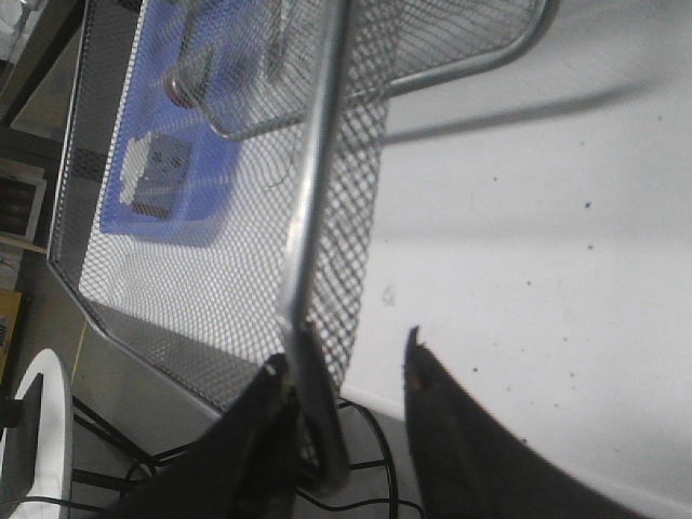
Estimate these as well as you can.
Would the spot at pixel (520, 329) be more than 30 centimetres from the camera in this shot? no
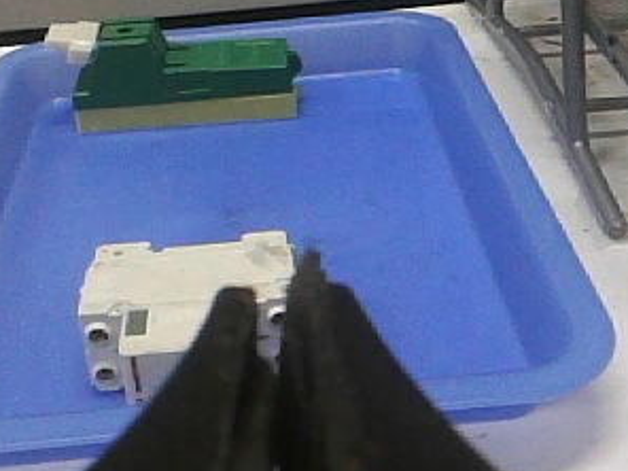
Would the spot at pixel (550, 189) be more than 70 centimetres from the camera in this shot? no
